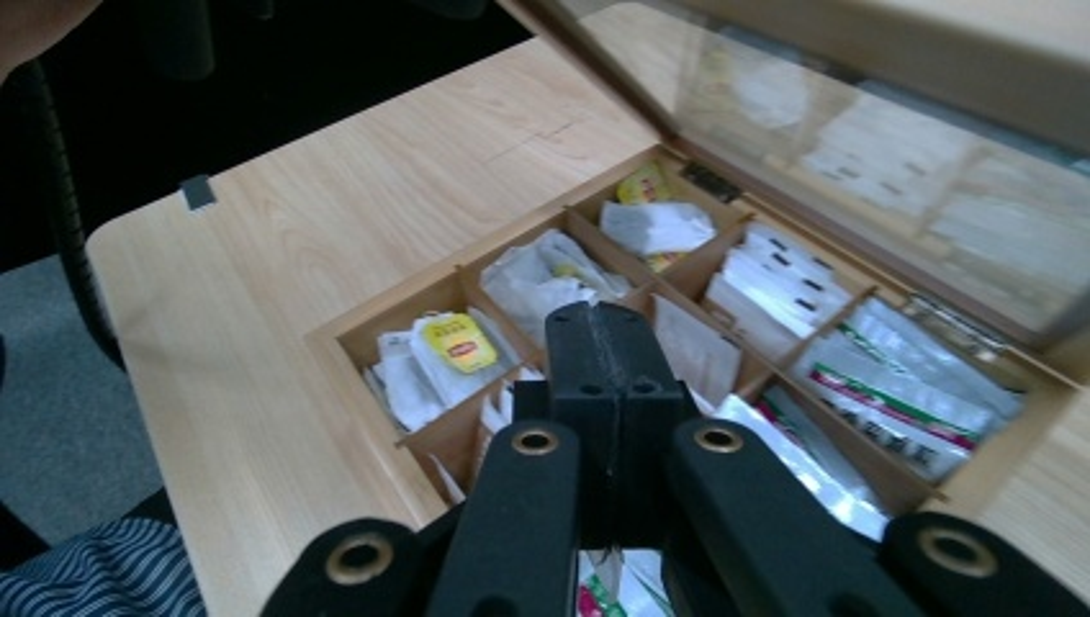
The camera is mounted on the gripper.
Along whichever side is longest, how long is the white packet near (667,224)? 5.9 cm.
